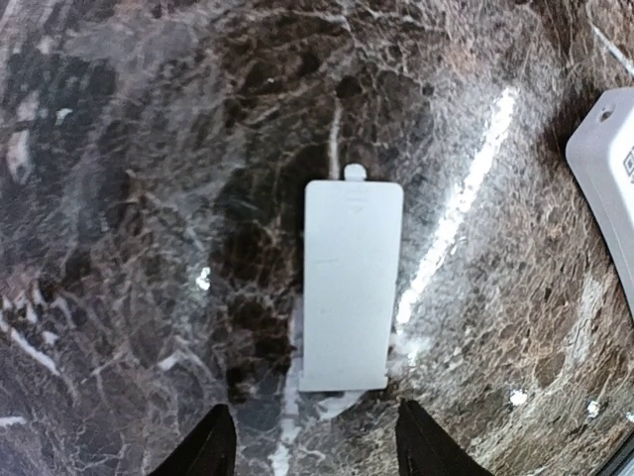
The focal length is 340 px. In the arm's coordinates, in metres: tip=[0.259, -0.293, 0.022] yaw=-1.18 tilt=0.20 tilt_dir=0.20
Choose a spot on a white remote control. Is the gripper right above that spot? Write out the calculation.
White remote control: at (599, 149)
Going straight down, the gripper lands at: (315, 403)
Error right in the picture ≈ 0.094 m
Error up in the picture ≈ 0.081 m
Picture right, in the arm's axes = (cos(yaw), sin(yaw)) = (cos(-1.18), sin(-1.18)) = (0.381, -0.925)
Picture up, in the arm's axes = (-sin(yaw), cos(yaw)) = (0.925, 0.381)
Move = error right * picture right + error up * picture up = 0.094 * (0.381, -0.925) + 0.081 * (0.925, 0.381) = (0.111, -0.056) m
Goal = tip + move = (0.259, -0.293) + (0.111, -0.056) = (0.370, -0.349) m
Distance to move = sqrt(0.111^2 + (-0.056)^2) = 0.124 m
Lined up (within 0.02 m)? 0.124 >= 0.02, so no
